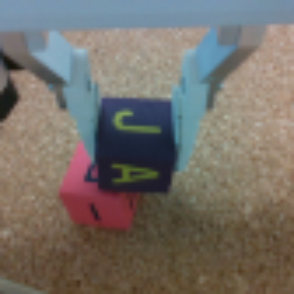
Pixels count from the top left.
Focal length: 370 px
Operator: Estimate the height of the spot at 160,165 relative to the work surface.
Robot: roughly 4.9 cm
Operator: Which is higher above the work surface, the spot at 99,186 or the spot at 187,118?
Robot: the spot at 187,118
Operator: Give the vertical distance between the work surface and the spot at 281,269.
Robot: roughly 0.0 cm
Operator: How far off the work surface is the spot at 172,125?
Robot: roughly 5.8 cm
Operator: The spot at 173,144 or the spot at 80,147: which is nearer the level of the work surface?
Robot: the spot at 80,147
